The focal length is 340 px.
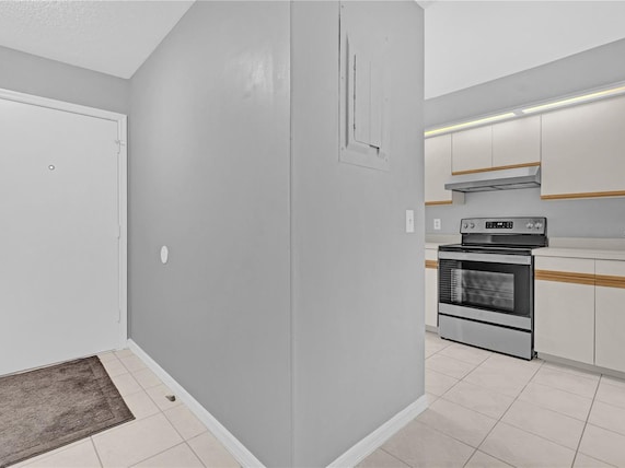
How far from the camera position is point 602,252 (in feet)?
8.70

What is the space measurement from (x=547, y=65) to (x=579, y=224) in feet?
4.89

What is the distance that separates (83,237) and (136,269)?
0.51 m

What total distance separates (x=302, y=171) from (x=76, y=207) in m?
2.47

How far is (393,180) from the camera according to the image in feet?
6.04

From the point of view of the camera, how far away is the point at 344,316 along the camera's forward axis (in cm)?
155

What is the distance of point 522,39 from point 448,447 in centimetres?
299

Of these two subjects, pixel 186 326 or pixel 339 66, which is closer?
pixel 339 66

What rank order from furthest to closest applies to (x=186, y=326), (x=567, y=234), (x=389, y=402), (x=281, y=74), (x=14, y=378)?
(x=567, y=234) > (x=14, y=378) > (x=186, y=326) > (x=389, y=402) > (x=281, y=74)

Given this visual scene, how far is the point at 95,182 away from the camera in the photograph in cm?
294

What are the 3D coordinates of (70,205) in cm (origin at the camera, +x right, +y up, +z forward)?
(-204, 24, 282)

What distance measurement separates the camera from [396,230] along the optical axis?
1.86 m

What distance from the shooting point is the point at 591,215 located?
2.92 metres

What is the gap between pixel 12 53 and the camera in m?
2.58

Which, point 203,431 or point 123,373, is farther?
point 123,373

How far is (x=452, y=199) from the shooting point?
3.63 meters

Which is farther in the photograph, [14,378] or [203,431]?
[14,378]

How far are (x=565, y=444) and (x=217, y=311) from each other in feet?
6.39

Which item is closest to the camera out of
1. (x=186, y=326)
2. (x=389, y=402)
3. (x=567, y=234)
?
(x=389, y=402)

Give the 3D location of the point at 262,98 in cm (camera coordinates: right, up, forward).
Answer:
(-22, 60, 149)

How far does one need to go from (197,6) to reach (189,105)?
59 centimetres

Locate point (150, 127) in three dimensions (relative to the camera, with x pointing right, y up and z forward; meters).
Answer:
(-1.30, 0.86, 2.69)

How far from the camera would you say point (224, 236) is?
1741 mm
